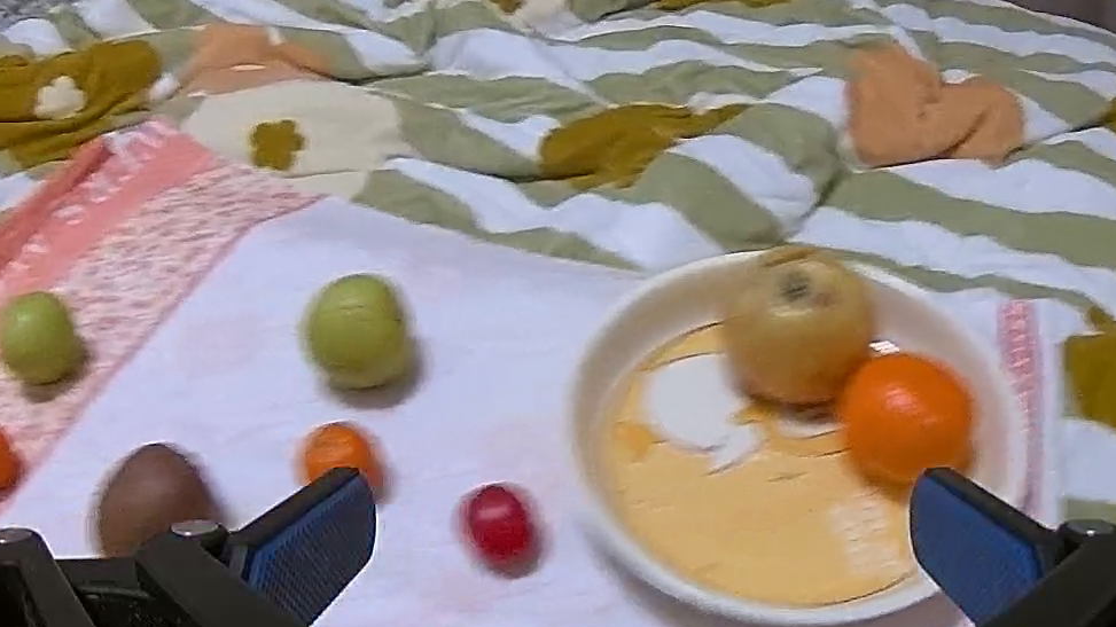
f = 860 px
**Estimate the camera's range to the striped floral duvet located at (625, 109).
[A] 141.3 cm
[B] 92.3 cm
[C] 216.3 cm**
B

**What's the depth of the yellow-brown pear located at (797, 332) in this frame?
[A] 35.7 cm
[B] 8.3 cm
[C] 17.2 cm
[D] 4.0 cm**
A

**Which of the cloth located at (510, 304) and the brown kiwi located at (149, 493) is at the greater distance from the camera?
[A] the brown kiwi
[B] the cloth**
B

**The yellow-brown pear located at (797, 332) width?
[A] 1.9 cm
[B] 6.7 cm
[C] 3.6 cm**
B

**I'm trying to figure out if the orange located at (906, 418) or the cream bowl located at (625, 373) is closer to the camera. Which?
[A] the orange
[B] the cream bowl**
A

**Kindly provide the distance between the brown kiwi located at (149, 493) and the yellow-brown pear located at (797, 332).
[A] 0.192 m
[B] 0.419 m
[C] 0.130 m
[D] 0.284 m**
D

